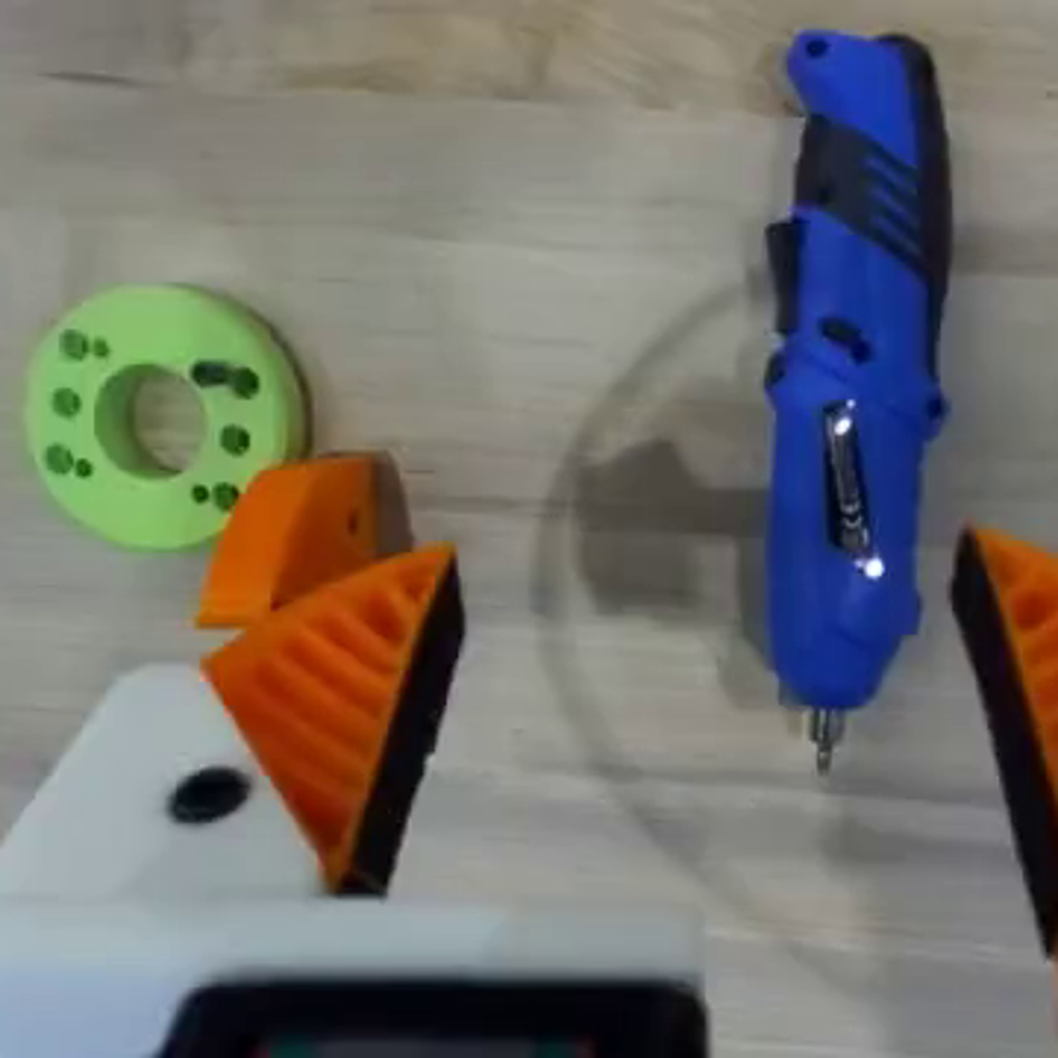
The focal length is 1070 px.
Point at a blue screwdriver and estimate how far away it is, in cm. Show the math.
Pixel: (862, 236)
Opposite edges: (771, 401), (944, 404)
Size in the image = √((944 - 771)² + (404 - 401)²) = 173 px
True size ≈ 5.2 cm
Distance from the camera = focal length · true size / size in the image = 1070 · 5.2 / 173 = 32.2 cm
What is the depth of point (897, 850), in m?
0.374
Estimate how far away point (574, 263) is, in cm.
35.5
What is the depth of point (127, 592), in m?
0.379
